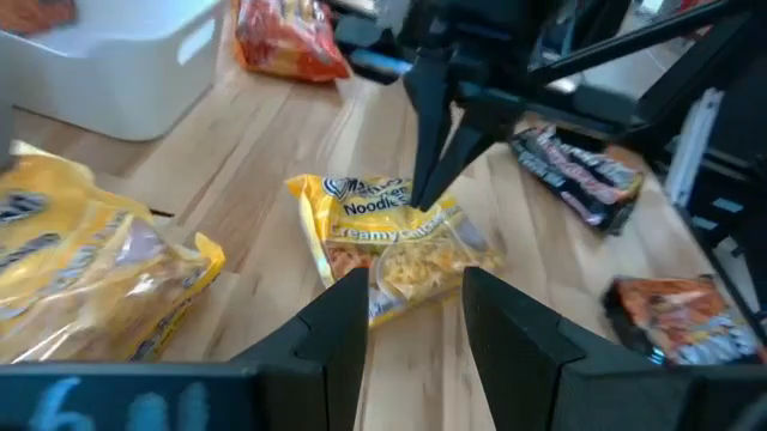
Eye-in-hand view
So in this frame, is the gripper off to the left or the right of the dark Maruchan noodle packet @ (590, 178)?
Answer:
left
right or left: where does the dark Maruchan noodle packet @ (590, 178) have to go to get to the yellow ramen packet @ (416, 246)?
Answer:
left
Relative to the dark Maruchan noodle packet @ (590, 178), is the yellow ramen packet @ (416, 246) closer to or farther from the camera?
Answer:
closer
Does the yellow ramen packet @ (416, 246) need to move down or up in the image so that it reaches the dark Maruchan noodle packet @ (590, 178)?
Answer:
up
